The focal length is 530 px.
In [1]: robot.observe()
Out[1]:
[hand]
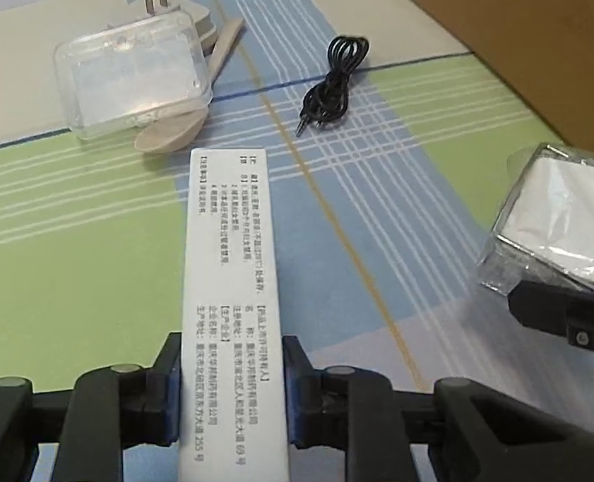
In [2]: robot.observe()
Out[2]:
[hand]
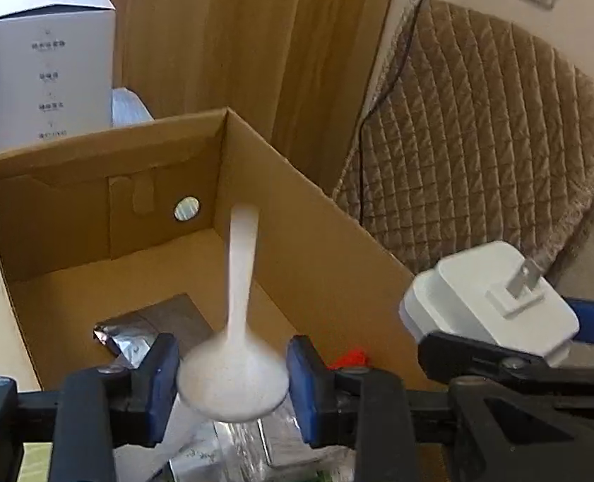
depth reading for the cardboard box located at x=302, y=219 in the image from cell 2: 379mm
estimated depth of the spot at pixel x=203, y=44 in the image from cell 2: 715mm
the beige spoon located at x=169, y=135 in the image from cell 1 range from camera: 281mm
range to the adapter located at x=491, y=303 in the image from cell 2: 187mm
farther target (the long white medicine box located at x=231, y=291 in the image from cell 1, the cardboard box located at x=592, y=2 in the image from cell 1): The cardboard box
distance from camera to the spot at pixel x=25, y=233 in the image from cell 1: 242mm
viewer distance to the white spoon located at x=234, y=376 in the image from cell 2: 145mm
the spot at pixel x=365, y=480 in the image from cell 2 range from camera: 67mm
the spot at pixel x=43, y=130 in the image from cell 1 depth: 283mm
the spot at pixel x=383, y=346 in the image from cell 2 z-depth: 341mm
